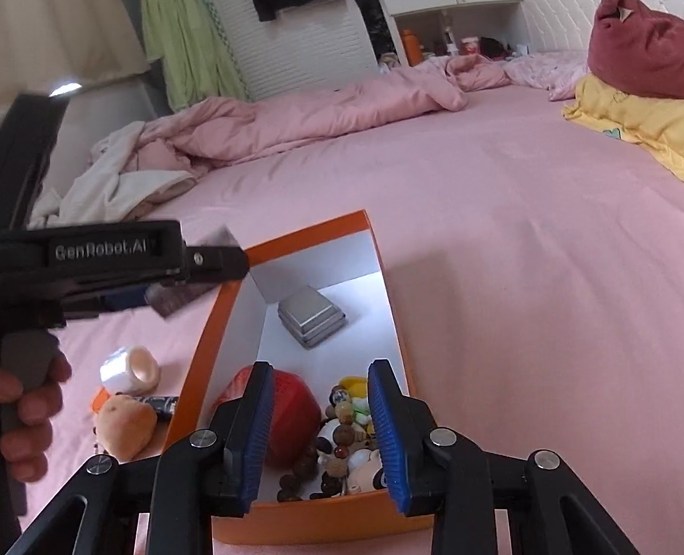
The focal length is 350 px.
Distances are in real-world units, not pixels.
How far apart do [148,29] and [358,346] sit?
1804 millimetres

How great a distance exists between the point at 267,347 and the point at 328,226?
0.119 meters

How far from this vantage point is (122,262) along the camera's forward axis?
0.106 m

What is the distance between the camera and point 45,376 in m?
0.107

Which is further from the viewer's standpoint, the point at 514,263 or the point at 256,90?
the point at 256,90

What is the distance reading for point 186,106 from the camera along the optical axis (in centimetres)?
133.0

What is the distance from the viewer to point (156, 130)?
1.045 meters

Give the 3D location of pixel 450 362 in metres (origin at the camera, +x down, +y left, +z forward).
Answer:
(0.056, -0.073, 0.222)

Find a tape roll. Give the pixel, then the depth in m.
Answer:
(132,370), 0.263 m

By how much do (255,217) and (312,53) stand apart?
123.1 cm

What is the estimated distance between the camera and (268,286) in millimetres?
340

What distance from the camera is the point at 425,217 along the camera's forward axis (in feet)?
1.319

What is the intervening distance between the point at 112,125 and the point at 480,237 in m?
1.676

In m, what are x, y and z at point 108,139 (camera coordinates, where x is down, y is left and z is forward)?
(-0.518, 0.857, 1.018)

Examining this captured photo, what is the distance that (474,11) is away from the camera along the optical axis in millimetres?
1293

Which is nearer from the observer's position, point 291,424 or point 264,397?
point 264,397

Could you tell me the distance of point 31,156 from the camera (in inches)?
3.67

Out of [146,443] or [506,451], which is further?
[146,443]
